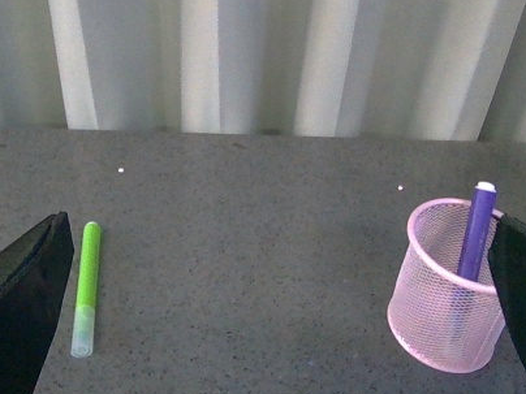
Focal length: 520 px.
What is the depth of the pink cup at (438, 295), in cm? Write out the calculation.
Real size ≈ 12.5 cm
Edge pixels: (415, 210), (460, 372)
Apparent size = √((460 - 415)² + (372 - 210)²) = 168 px
Depth = focal length · real size / apparent size = 520 · 12.5 / 168 = 38.7 cm
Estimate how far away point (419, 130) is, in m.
0.69
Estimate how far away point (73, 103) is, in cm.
63.6
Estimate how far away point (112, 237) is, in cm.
49.1
